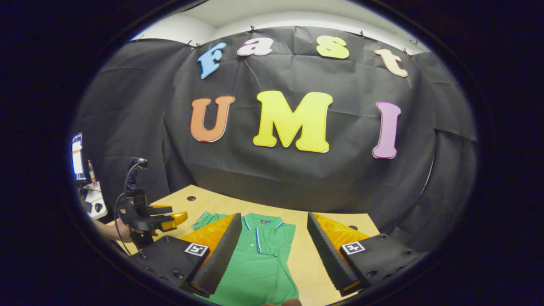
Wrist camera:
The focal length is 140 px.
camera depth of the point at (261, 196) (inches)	26.9
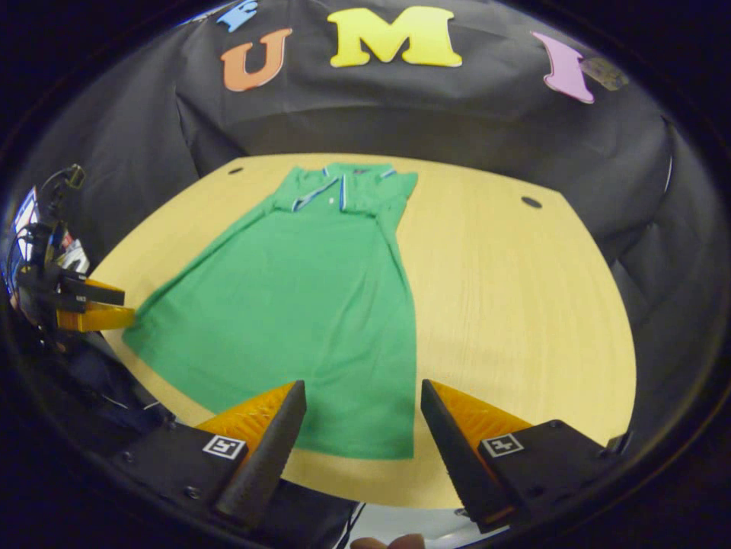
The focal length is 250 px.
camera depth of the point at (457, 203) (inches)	16.8
